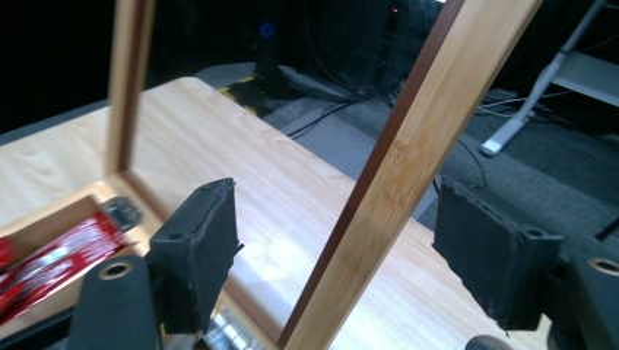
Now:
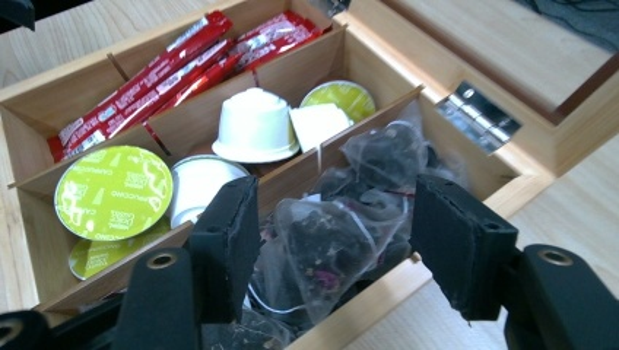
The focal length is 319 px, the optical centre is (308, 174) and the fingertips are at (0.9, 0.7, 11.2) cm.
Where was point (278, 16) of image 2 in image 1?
[82, 222]
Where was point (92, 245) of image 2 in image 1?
out of view
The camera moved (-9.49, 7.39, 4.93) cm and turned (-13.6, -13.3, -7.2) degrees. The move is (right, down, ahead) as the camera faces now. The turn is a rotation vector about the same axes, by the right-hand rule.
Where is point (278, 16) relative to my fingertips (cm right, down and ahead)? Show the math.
Same point in image 1: (82, 222)
Lens distortion: small
With the camera's turn undone = (82, 222) rotated by (13.6, 13.3, 7.2) degrees = (180, 124)
Parallax in y = 124 - 16 = 108 px
Pixels from centre = 124 - 174 = -50 px
Depth = (focal length * move down - pixels from centre * move ahead) / parallax = (319 * 7.39 - (-50) * 4.93) / 108 = (2357.41 - (-246.5)) / 108 = 2603.91 / 108 = 24.1 cm
Right of the camera: about -2.4 cm
Down from the camera: about -12.1 cm
Offset = (right, down, depth) - fingertips = (-2.4, -12.1, 24.1) - (0.9, 0.7, 11.2) = (-3.3, -12.8, 12.9) cm
If I closed now, would that point be between the fingertips? no
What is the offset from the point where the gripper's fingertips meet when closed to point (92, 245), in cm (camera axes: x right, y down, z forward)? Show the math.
Same point in image 1: out of view, so can't triangulate
Estimated depth: about 16.9 cm
Right of the camera: about -11.6 cm
Down from the camera: about 3.8 cm
Offset = (right, down, depth) - fingertips = (-11.6, 3.8, 16.9) - (0.9, 0.7, 11.2) = (-12.5, 3.1, 5.7) cm
If I closed now, would that point be between the fingertips? no
